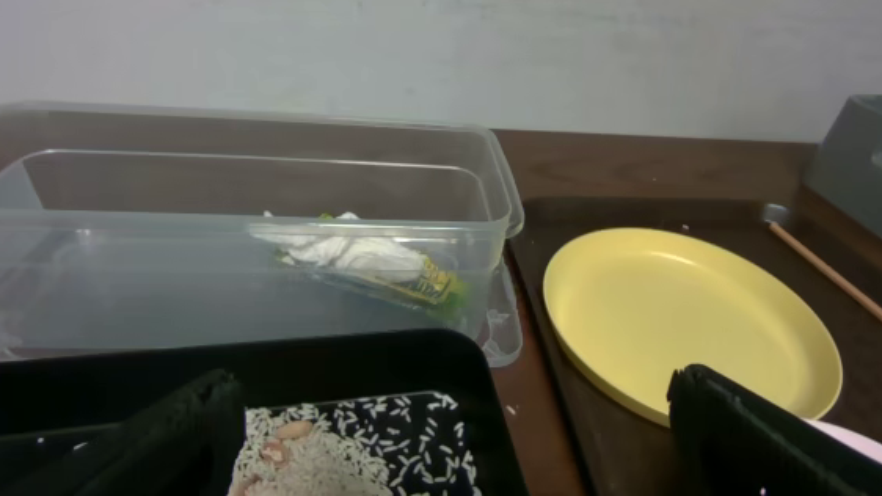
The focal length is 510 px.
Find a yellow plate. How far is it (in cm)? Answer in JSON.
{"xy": [661, 305], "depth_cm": 36.0}
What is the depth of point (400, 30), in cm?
54.3
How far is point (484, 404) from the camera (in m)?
0.25
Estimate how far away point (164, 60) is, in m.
0.53
